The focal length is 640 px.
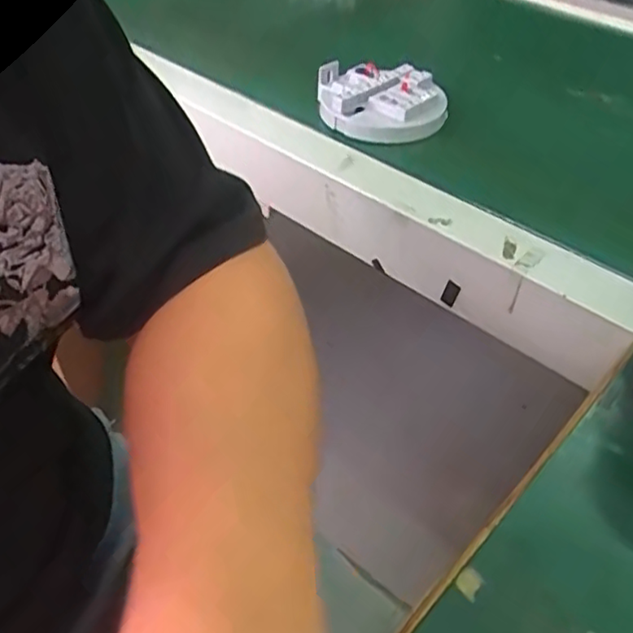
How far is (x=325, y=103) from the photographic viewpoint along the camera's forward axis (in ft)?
1.705

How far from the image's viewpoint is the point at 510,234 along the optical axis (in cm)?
40.6

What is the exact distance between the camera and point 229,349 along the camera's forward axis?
24.8 centimetres

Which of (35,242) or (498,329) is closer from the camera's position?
(35,242)

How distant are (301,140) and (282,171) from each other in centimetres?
2.8

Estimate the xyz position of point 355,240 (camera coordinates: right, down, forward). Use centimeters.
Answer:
(2.9, -5.6, 47.5)

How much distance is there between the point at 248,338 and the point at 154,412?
0.045 meters

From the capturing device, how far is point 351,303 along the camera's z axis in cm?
50.9

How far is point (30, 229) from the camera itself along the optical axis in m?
0.226

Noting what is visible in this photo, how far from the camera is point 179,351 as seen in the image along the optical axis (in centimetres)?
24.7

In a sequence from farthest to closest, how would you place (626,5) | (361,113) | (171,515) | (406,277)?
(626,5), (361,113), (406,277), (171,515)

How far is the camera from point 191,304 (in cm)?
25.5

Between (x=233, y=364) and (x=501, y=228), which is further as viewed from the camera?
(x=501, y=228)

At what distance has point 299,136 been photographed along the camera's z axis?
490mm

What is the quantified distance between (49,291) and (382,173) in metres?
0.278

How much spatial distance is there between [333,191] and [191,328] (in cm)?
24.5

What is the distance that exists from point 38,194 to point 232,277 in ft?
0.257

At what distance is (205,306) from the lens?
0.253 m

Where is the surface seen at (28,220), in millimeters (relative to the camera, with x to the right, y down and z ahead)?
(-100, -34, 223)

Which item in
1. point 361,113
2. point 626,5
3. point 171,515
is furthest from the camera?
point 626,5

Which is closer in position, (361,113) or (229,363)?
(229,363)

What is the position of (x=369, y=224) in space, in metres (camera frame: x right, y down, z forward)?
(0.038, -0.065, 0.453)

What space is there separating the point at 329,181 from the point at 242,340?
9.50 inches
